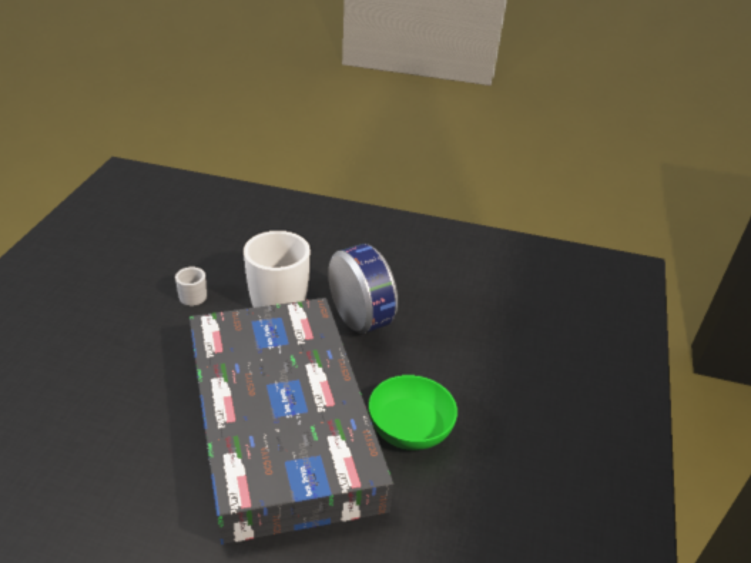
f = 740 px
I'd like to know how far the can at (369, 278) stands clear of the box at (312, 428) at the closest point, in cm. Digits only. 1.8
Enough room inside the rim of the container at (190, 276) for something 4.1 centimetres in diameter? no
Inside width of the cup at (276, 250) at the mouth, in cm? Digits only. 5.9
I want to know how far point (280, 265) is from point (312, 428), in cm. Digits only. 23.8
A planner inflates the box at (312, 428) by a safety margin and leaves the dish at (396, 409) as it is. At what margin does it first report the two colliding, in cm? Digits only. 0.6
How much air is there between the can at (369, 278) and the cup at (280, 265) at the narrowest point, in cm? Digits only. 2.0
